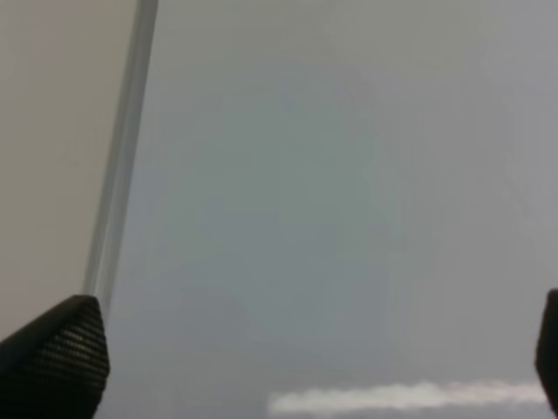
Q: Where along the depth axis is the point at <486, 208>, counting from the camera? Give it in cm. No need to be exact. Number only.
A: 44
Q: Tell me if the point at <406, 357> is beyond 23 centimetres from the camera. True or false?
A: true
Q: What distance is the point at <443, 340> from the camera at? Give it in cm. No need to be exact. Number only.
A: 41
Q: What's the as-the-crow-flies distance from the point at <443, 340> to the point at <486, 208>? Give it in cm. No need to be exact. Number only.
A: 11
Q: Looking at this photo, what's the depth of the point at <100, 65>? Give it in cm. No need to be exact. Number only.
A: 54
